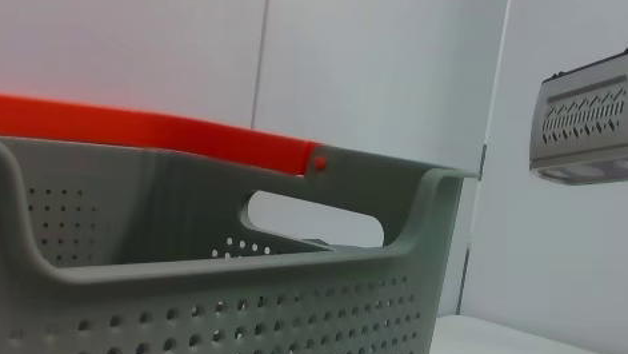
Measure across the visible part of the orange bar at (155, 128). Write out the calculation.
Actual size ≈ 2.3 cm
Edges: (153, 148), (157, 114)
Apparent size = sqrt((157 - 153)^2 + (148 - 114)^2) = 34 px
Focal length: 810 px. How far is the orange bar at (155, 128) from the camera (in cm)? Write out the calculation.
Distance = focal length * actual size / apparent size = 810 * 2.3 / 34 = 54.8 cm
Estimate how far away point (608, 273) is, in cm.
90.6
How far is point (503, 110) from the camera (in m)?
0.954
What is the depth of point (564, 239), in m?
0.928
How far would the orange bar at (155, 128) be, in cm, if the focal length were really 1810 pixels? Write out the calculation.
Distance = focal length * actual size / apparent size = 1810 * 2.3 / 34 = 122.4 cm
